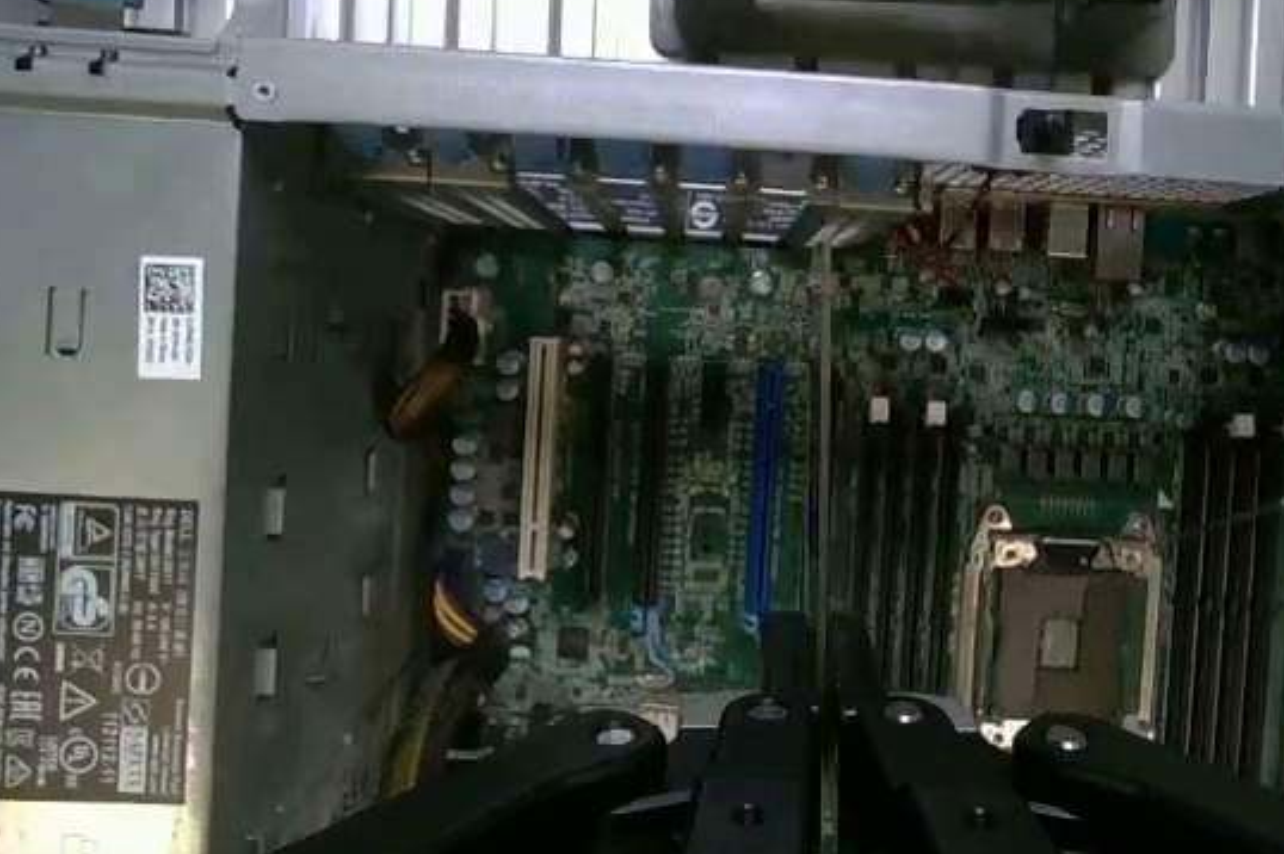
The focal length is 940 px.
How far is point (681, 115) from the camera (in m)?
0.20
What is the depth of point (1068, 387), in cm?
35.4
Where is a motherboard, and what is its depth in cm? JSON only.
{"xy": [1034, 354], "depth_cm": 35.4}
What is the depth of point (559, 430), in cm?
34.2
